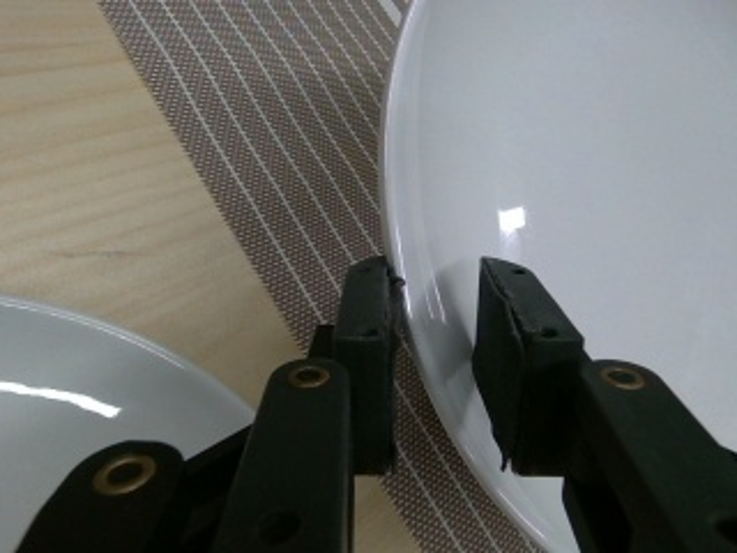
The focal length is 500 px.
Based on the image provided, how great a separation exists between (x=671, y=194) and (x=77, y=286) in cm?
19.5

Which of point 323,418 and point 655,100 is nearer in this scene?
point 323,418

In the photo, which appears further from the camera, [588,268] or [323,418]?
[588,268]

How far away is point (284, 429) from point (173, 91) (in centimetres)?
17.2

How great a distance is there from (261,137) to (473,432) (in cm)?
15.2

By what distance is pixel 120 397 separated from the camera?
0.420 feet

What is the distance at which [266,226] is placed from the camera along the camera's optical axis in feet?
0.61

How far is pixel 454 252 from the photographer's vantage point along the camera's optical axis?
0.392 feet

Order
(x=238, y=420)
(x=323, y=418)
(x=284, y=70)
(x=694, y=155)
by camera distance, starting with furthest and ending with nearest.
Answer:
1. (x=284, y=70)
2. (x=694, y=155)
3. (x=238, y=420)
4. (x=323, y=418)

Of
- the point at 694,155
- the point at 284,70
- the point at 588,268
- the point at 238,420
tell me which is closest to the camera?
the point at 238,420

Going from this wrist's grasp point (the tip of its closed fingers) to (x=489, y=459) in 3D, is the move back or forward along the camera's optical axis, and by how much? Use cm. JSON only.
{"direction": "back", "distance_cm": 1.8}

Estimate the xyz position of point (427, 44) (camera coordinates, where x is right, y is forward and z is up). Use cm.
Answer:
(1.5, 12.3, 5.8)

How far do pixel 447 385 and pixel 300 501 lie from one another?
51 mm

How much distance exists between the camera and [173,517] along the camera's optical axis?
57mm

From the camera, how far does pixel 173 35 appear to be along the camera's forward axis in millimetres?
206

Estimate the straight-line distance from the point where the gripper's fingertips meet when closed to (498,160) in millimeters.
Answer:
53

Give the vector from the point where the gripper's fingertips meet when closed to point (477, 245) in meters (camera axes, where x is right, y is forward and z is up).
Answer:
(0.012, 0.014, 0.015)

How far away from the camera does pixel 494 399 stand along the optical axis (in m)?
0.09

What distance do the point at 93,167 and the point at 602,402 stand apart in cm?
16.6

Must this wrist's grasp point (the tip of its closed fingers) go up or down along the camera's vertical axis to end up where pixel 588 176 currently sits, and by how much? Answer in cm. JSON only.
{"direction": "up", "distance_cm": 4.0}

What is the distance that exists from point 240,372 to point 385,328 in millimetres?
94

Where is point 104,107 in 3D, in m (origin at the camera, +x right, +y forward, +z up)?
(-0.091, 0.178, 0.059)

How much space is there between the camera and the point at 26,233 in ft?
0.49

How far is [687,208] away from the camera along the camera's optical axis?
171mm

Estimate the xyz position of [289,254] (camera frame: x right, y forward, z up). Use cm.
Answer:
(-2.9, 18.6, 0.8)

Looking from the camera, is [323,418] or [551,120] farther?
[551,120]

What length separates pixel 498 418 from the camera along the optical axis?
85 millimetres
